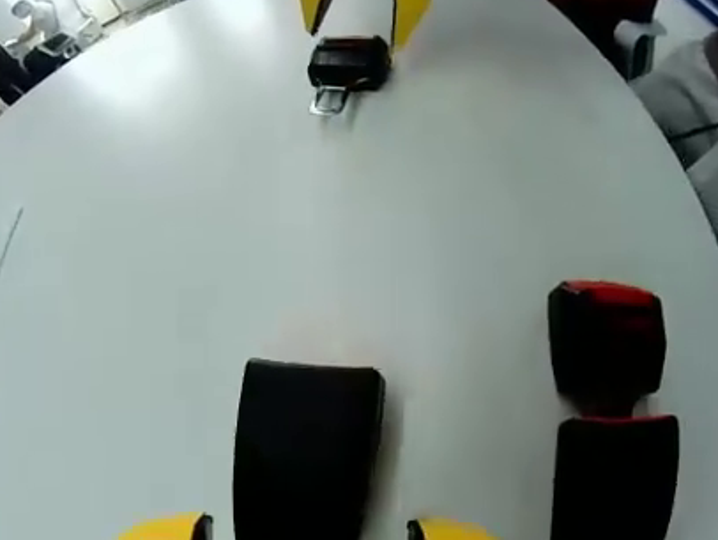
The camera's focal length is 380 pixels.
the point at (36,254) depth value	8.8 inches.
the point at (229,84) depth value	10.6 inches.
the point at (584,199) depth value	7.2 inches.
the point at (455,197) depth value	7.4 inches.
